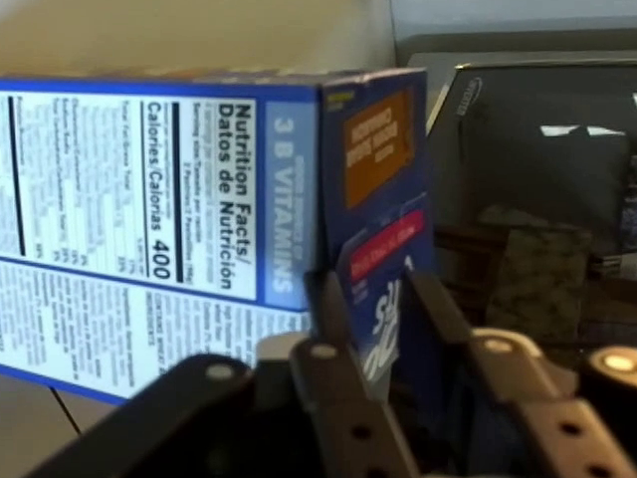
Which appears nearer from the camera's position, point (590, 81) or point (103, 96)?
point (103, 96)

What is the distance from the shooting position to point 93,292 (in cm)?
20.4

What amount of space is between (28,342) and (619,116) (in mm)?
404

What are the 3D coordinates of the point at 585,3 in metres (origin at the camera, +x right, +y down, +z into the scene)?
(0.191, -0.170, 0.547)

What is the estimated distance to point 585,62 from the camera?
1.726 ft

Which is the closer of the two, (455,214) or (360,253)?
(360,253)

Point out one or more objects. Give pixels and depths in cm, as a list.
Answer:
- box (120, 204): 19.1 cm

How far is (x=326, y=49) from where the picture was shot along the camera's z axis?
0.499 meters

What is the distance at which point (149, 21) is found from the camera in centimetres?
31.9

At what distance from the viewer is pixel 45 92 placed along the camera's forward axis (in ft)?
0.627

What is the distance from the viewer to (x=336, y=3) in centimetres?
50.5

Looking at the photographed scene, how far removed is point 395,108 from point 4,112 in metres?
0.109

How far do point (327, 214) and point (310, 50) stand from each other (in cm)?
32.6

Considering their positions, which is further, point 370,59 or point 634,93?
point 370,59

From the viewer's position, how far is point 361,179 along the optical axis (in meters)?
0.184

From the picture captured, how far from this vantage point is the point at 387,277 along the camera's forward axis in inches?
7.92

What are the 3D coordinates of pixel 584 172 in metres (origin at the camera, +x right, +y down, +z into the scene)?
(0.159, -0.040, 0.460)

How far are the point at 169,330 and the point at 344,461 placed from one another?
0.113 m
